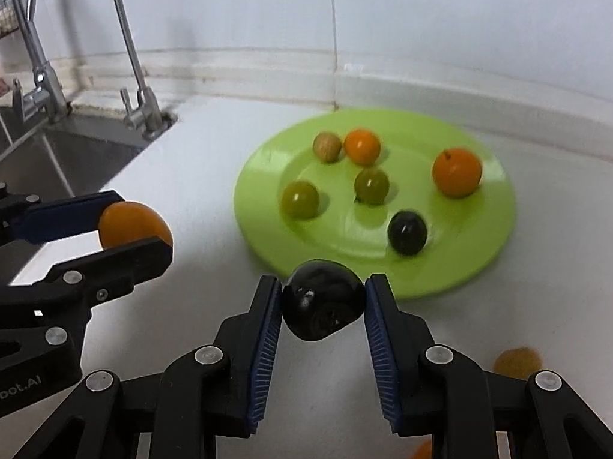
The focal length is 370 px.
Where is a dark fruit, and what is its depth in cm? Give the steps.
Location: (322, 297)
Edge pixels: (301, 265), (339, 328)
Apparent span = sqrt((339 - 301)^2 + (328 - 265)^2) = 74 px
Real span: about 2.4 cm
Distance from the camera = focal length * real span / apparent span = 370 * 2.4 / 74 = 12.0 cm
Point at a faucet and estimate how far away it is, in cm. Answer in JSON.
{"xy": [148, 116], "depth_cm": 42.0}
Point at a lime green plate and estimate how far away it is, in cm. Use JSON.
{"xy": [468, 232], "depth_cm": 24.5}
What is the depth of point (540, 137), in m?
0.339
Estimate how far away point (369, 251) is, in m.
0.250
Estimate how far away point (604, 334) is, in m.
0.178
